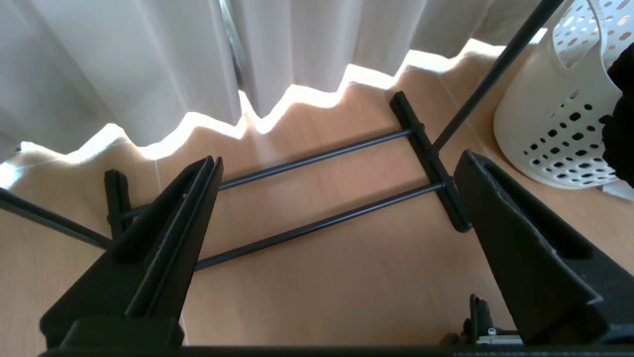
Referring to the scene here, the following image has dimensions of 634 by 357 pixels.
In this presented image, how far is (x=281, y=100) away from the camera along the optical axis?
2.890 ft

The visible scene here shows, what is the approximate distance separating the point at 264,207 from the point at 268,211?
0.55 inches

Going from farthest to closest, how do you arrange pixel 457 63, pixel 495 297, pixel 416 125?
pixel 457 63 → pixel 416 125 → pixel 495 297

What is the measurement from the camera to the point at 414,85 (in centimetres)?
95.7

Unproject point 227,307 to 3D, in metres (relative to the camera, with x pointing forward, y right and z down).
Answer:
(0.678, -0.183, 0.272)

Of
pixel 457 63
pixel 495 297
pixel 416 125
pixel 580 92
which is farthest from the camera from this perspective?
pixel 457 63

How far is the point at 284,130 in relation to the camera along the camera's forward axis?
2.855ft

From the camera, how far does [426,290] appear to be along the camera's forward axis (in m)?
0.711

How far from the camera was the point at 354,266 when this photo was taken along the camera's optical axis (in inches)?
28.59

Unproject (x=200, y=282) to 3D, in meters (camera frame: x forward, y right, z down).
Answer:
(0.697, -0.245, 0.224)

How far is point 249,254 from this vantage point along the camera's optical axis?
726 millimetres

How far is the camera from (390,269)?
0.728 m

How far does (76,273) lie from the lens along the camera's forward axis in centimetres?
69.4

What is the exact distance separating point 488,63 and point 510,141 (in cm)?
33.4

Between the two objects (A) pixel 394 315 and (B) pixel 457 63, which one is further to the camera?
(B) pixel 457 63

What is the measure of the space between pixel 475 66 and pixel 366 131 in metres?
0.443

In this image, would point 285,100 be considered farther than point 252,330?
Yes

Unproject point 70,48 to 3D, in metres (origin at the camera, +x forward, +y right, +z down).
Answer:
(0.508, -0.386, -0.207)

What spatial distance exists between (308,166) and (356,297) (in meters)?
0.335

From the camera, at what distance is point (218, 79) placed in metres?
0.693

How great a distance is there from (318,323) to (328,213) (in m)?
0.244

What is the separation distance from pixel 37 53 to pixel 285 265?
604 millimetres
